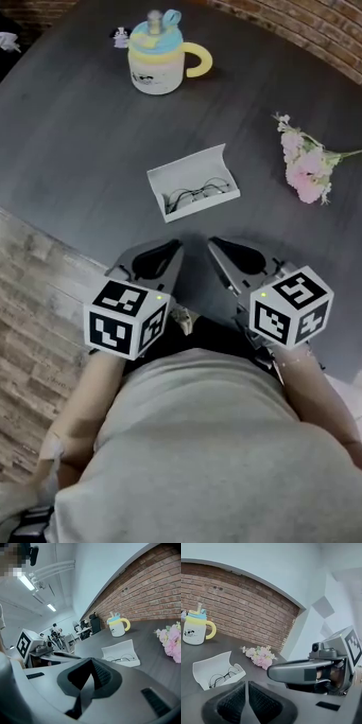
### The case located at (215, 668) or the spot at (269, 679), which one's closer?
the case located at (215, 668)

### How far into the scene is the spot at (221, 580), counting from the camera?
642 mm

### What's the range from the camera to the spot at (188, 639)?
225 mm

### Based on this photo, what's the distance between the case located at (215, 668) and the spot at (240, 573)?
936 mm

